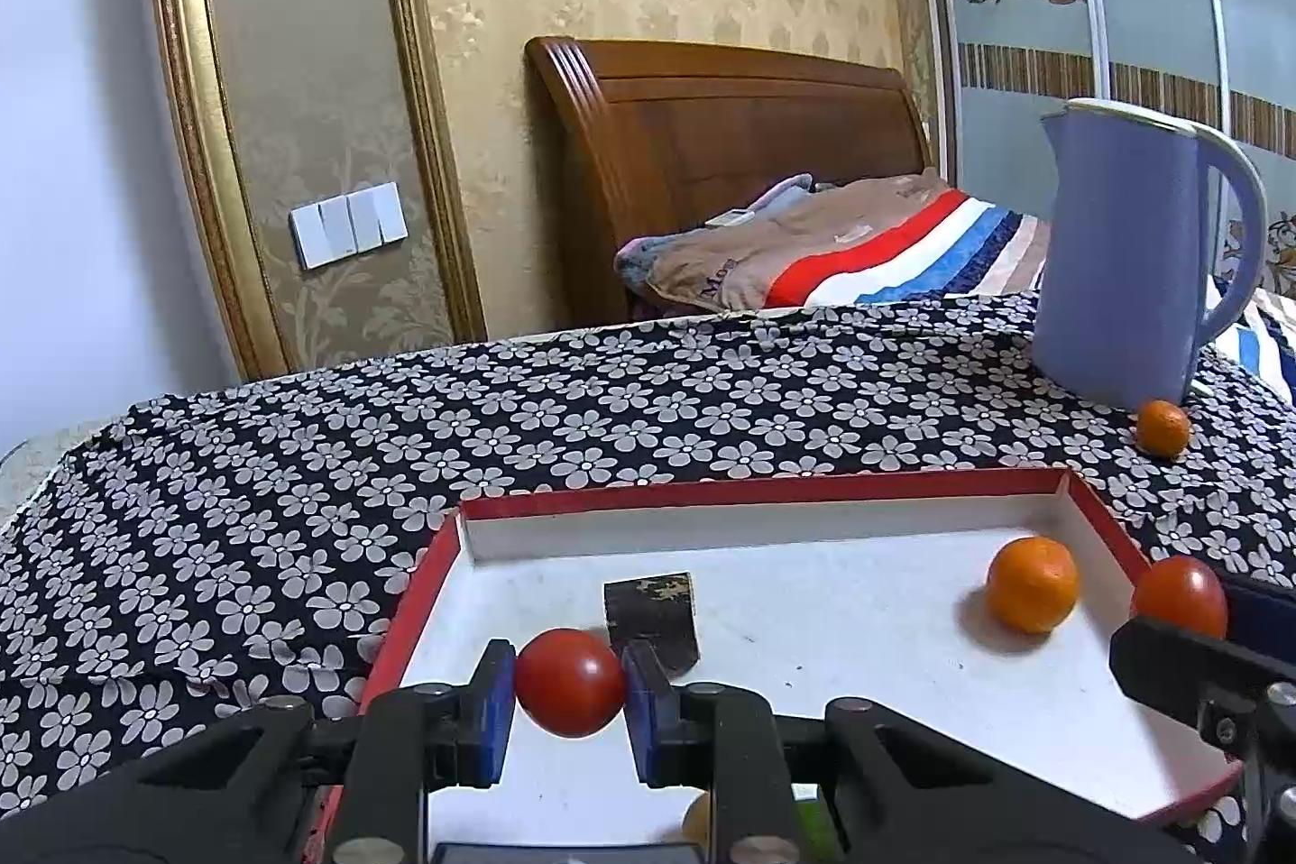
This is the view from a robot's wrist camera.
**Question:** Is `depth(the small orange seen at 1033,584) - depth(the red tomato seen at 566,674)` negative or positive?
**Answer:** positive

**Question:** If I tell someone to run a cable straight from the camera to one object, which needs more cable, the red tomato seen at 566,674 or the small orange seen at 1033,584?
**Answer:** the small orange

**Question:** An arm moving in from the image's left side grabs the first object it reaches horizontally. Which is it, the red tomato seen at 566,674 or the small orange seen at 1033,584?
**Answer:** the red tomato

**Question:** If a robot used the red tomato seen at 566,674's position as its estimate of where the small orange seen at 1033,584 is, which way would that estimate be off in the image, left or right?
**Answer:** left

